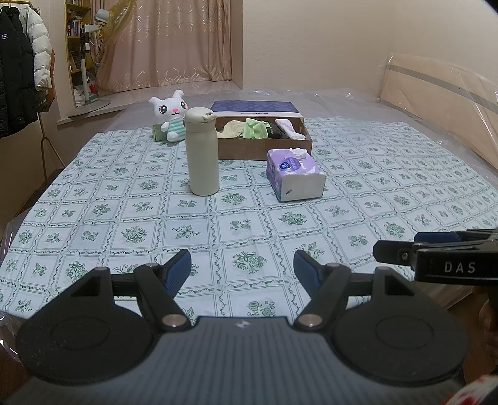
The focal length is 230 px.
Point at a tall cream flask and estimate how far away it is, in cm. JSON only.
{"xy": [201, 137], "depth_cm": 43.6}
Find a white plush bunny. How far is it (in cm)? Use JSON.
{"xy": [170, 110], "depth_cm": 70.3}
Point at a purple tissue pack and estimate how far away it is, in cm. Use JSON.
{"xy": [294, 174], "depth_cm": 45.2}
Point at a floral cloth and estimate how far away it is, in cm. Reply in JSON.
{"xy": [121, 207], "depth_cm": 46.2}
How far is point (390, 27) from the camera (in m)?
1.263
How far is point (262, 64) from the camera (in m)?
1.421
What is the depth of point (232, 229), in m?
0.416
